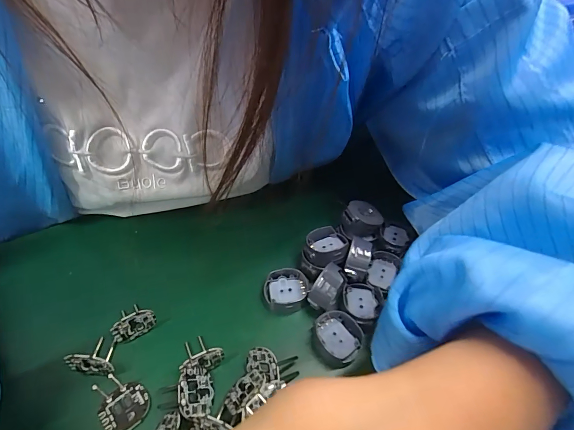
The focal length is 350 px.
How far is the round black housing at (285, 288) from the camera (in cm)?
22.3
